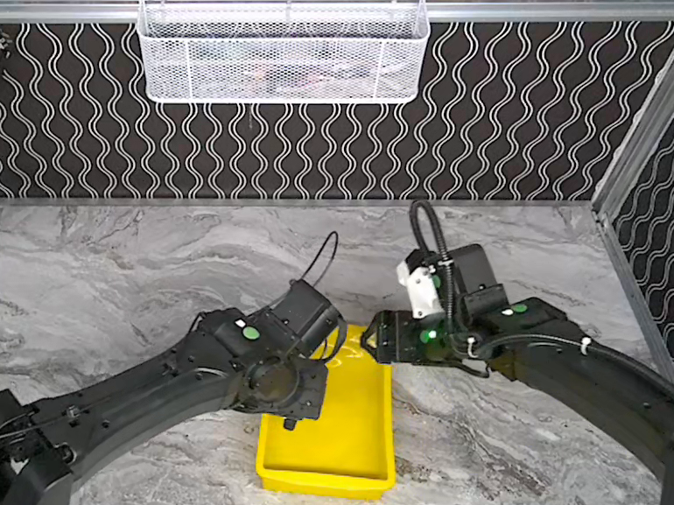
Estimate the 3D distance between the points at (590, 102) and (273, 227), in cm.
57.7
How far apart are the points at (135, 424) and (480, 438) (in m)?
0.610
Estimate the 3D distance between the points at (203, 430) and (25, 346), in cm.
32.6
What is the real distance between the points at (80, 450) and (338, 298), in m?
0.683
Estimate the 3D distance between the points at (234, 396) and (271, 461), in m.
0.360
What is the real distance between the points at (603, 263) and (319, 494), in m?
0.671
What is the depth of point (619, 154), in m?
1.172
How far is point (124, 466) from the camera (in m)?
0.916
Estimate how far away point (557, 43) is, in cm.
101.6
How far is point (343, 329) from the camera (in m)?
0.686
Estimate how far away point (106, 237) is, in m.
1.184
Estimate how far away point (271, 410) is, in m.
0.758
